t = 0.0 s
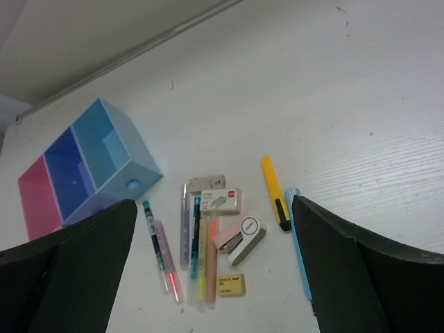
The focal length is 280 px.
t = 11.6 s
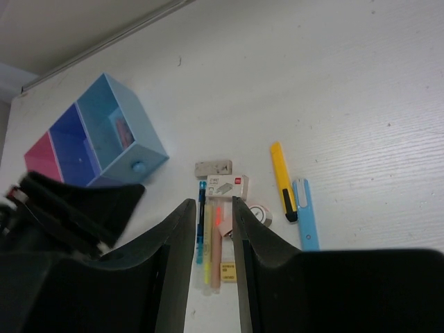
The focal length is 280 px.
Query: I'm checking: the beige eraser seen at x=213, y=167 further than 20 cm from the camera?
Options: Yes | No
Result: Yes
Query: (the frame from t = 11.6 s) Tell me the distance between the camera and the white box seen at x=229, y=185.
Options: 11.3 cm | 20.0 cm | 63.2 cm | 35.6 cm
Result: 35.6 cm
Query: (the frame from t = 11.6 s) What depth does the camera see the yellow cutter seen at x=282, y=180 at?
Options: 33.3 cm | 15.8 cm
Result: 33.3 cm
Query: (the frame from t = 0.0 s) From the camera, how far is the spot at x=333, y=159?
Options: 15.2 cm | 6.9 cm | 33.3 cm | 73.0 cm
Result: 33.3 cm
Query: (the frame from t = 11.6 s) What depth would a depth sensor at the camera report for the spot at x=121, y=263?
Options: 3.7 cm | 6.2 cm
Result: 6.2 cm
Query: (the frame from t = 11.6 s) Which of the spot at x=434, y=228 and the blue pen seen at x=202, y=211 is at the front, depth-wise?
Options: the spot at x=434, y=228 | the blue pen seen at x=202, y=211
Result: the spot at x=434, y=228
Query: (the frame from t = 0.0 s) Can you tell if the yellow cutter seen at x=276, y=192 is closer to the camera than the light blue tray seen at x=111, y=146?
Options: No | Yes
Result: Yes
